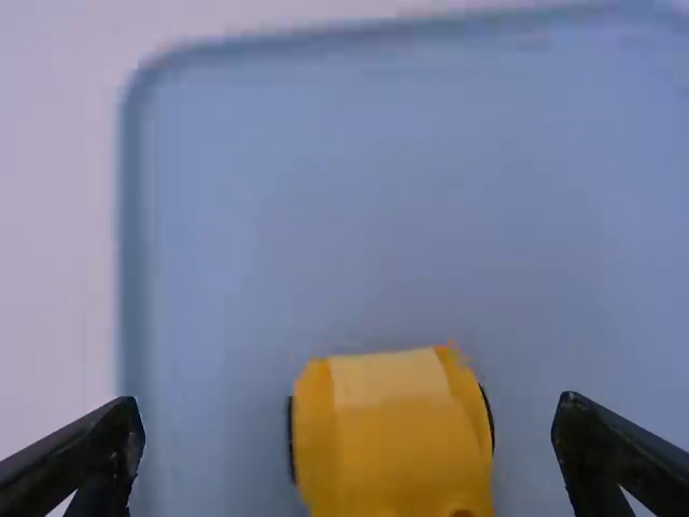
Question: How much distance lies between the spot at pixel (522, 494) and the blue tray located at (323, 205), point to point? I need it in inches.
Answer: I get 4.7 inches.

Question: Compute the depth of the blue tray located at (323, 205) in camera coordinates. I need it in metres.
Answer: It's about 0.164 metres away.

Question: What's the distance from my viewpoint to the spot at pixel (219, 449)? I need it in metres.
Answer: It's roughly 0.137 metres from the lens.

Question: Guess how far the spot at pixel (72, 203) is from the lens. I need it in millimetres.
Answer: 168 millimetres or so.

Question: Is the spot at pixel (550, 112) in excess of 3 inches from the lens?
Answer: yep

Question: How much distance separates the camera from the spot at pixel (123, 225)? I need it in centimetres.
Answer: I'd say 16.3 centimetres.

